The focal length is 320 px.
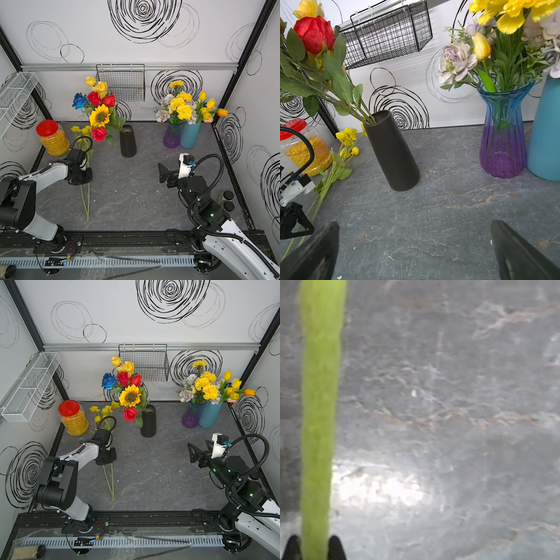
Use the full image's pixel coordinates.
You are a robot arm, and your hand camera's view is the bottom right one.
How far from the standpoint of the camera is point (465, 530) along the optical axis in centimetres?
14.4

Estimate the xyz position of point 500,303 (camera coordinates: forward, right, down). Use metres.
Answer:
(0.115, 0.025, -0.037)

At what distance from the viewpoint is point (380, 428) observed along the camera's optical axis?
0.358 ft

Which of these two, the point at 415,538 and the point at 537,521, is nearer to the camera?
the point at 415,538

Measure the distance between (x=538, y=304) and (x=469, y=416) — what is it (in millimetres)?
43

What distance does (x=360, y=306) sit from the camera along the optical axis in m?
0.091

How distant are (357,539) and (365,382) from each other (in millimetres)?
56

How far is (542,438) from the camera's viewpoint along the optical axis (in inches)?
5.75

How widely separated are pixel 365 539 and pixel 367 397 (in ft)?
0.169

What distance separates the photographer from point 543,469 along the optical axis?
15.2 cm

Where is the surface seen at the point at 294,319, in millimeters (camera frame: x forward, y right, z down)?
(82, -35, -26)

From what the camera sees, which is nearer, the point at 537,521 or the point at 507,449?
the point at 507,449

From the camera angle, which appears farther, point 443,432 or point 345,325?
point 443,432

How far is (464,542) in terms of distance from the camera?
0.147 meters

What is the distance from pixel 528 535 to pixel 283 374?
12.4cm

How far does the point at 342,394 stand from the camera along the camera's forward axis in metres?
0.098

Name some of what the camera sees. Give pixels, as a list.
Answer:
- yellow poppy stem [322, 328]

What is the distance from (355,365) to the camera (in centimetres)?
9.7
